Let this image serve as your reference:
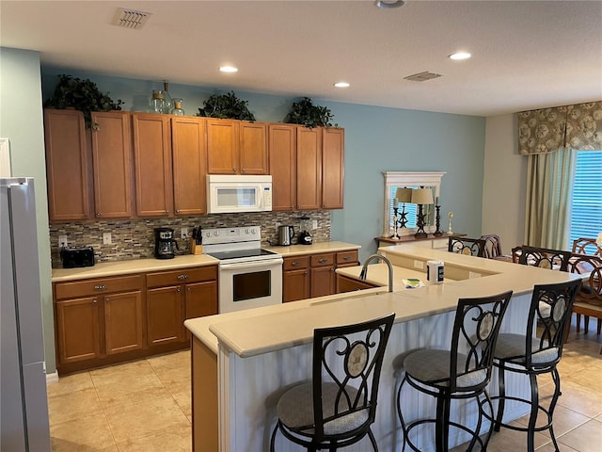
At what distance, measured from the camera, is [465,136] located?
22.5 feet

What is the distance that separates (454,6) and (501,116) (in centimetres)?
491

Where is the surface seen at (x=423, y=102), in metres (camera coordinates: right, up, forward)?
(1.57, 1.58, 5.64)

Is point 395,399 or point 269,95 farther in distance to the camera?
point 269,95

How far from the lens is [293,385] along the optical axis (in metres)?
2.00

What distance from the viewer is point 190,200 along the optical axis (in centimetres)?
434

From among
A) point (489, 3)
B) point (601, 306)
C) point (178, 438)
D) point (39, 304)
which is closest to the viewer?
point (39, 304)

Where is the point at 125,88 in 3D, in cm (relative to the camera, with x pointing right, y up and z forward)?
(-168, 132, 421)

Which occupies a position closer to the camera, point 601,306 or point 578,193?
point 601,306

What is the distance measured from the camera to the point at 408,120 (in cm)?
623

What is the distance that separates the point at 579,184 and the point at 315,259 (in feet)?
12.5

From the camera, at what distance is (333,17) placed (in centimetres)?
257

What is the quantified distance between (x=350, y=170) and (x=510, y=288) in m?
3.35

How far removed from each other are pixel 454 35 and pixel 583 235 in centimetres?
434

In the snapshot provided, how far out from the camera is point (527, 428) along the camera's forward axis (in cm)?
266

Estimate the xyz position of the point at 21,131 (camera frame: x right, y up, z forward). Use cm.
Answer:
(-209, 71, 329)

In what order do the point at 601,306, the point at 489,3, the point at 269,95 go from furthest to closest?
the point at 269,95 → the point at 601,306 → the point at 489,3

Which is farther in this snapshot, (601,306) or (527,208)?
(527,208)

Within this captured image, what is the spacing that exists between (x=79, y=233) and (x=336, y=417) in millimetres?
3304

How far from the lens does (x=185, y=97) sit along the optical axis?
453 cm

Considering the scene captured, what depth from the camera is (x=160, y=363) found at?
13.2 feet

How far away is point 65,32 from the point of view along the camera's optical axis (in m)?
2.85

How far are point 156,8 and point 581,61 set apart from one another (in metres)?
3.29
